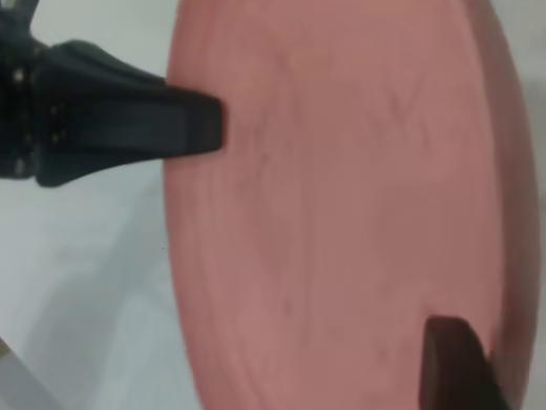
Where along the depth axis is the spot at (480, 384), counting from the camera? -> 0.097 m.
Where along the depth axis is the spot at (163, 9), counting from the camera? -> 0.499 m.
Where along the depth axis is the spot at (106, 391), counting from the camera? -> 0.478 m.
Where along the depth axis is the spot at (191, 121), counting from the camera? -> 0.258 m.
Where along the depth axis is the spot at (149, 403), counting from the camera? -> 0.448 m.
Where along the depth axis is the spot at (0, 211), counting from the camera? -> 0.659 m.
